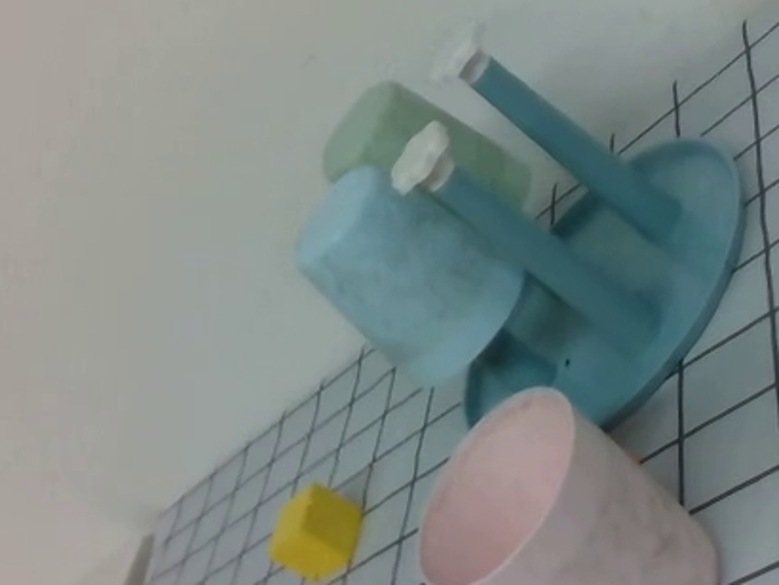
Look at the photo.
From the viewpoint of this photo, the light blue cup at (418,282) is 51 centimeters away.
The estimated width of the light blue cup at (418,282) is 7 centimeters.
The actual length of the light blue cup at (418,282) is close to 10 centimeters.
